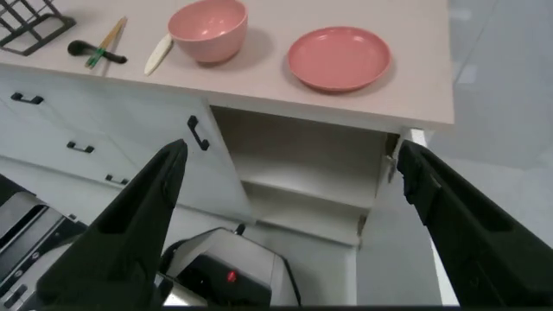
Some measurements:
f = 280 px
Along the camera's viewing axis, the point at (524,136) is 1041 mm out.
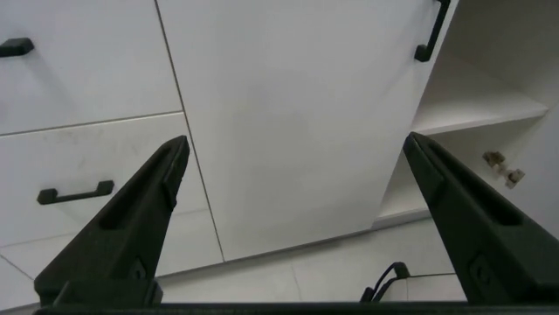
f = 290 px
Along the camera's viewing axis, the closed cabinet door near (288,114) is 448 mm out.
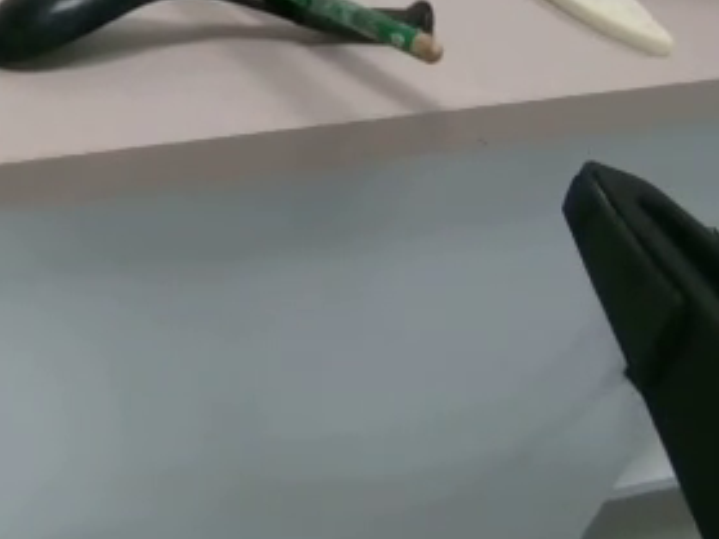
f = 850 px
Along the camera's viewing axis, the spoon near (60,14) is 277 mm out.
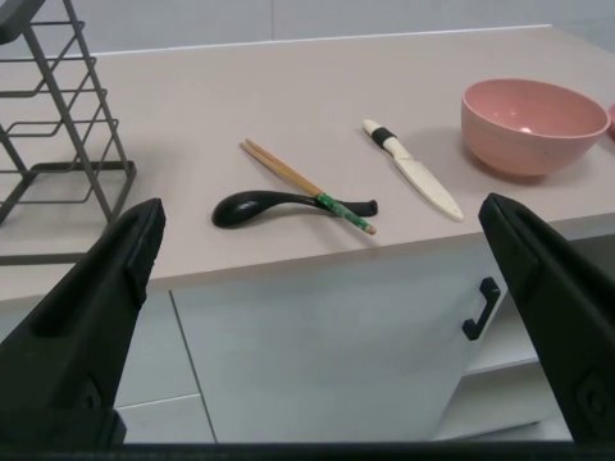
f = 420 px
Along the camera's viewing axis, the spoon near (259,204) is 405 mm out.
